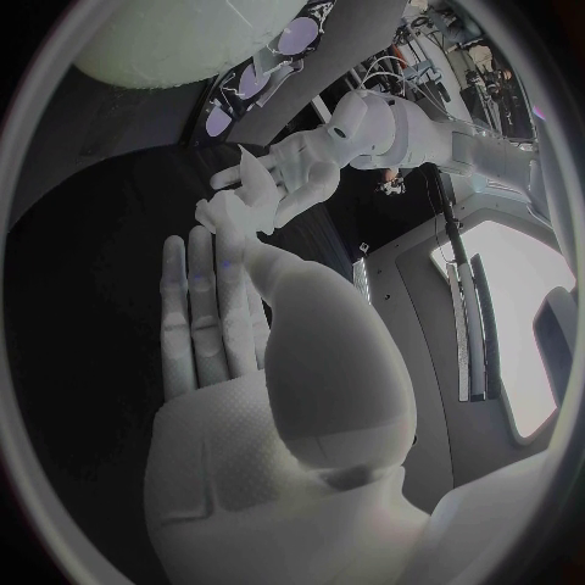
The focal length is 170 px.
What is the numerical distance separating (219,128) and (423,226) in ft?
9.99

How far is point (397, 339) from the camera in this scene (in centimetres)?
148.8

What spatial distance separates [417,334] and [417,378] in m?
0.40

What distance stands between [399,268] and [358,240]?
95.9cm

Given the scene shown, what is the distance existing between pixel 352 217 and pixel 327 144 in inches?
111.17

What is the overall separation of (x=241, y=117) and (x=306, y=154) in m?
0.23

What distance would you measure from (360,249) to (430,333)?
1966 mm

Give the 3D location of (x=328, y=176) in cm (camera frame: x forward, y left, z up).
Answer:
(17.6, -4.9, 11.2)

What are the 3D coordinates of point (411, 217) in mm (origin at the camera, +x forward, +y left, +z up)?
(2203, -2092, 1009)

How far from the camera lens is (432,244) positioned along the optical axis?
1.74 metres

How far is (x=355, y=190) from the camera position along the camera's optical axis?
2.36 m

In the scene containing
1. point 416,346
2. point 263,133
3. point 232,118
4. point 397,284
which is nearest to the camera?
point 232,118

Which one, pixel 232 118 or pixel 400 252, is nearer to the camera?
pixel 232 118

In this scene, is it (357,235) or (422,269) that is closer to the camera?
(422,269)

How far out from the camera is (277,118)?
1.371 ft

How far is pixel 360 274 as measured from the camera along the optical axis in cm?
270.4

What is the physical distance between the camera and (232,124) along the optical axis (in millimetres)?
292

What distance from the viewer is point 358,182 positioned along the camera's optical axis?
7.438 ft

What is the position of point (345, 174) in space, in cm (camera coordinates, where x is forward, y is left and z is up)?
(227.2, -92.3, 149.8)

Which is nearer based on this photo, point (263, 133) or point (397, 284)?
point (263, 133)

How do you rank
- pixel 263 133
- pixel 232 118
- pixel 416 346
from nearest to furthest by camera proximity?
pixel 232 118 → pixel 263 133 → pixel 416 346

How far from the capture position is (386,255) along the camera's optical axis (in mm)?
2484

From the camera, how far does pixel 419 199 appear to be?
6.530 ft
